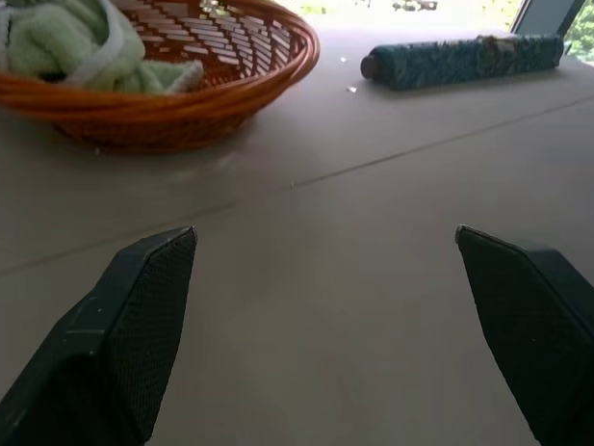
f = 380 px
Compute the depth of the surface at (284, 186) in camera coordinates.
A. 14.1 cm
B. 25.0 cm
B
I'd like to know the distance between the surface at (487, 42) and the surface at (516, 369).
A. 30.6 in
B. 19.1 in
B
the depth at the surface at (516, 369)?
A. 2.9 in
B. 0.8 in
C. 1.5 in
A
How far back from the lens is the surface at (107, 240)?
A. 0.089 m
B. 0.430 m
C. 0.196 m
C
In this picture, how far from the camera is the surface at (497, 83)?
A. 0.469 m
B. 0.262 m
A
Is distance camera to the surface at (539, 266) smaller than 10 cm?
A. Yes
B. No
A
